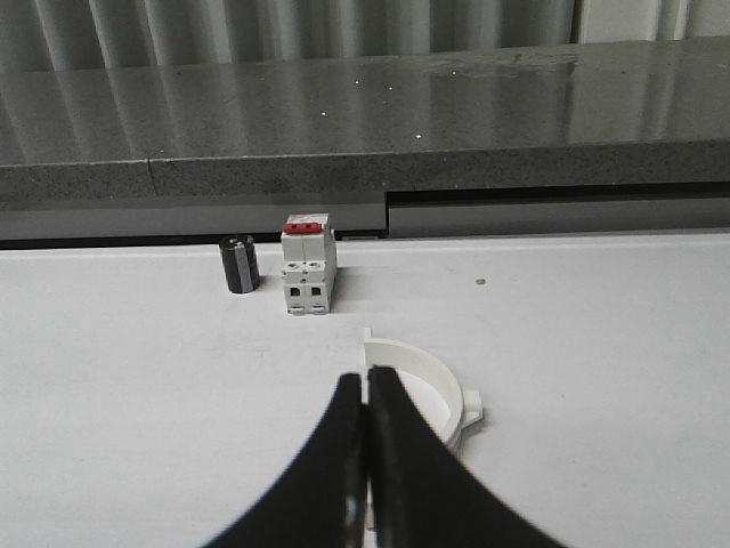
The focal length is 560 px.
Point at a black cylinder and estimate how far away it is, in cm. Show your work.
Pixel: (236, 248)
Endpoints: (234, 235), (246, 291)
Size in pixels = √((246 - 234)² + (291 - 235)²) = 57 px
True size ≈ 5.1 cm
Depth = focal length × true size / size in pixels = 560 × 5.1 / 57 = 50.1 cm
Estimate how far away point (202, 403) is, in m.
0.383
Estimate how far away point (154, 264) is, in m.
0.567
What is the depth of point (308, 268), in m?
0.452
